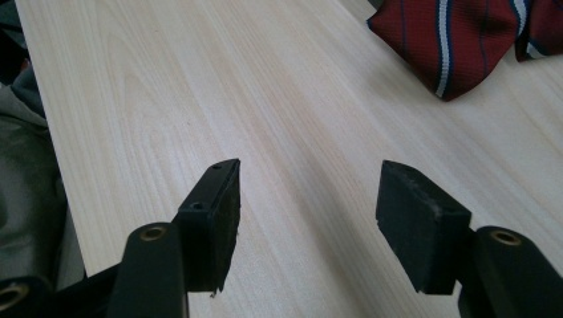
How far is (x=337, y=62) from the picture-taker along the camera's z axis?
0.171 m

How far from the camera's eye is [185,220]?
0.069 meters

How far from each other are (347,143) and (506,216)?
0.081m

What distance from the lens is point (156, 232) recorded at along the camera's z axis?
0.222ft

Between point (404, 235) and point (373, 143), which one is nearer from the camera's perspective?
point (404, 235)

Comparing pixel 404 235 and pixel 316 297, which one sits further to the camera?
pixel 316 297

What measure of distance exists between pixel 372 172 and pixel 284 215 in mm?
51

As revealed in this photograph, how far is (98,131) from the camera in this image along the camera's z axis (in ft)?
0.637

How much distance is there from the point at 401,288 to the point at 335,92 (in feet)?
0.352

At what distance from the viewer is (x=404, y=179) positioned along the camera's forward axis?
0.275ft

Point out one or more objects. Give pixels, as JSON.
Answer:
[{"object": "red striped tie", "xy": [457, 40]}]

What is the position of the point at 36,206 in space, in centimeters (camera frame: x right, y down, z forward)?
(-20.1, 3.9, 23.5)

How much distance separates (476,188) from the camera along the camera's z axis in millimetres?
139

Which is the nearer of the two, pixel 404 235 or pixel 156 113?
pixel 404 235

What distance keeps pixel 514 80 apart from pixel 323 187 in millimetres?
113

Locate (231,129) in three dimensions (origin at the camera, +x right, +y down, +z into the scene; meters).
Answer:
(-0.030, -0.018, 0.174)

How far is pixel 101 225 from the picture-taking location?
17.5 centimetres

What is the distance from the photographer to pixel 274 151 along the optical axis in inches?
6.48
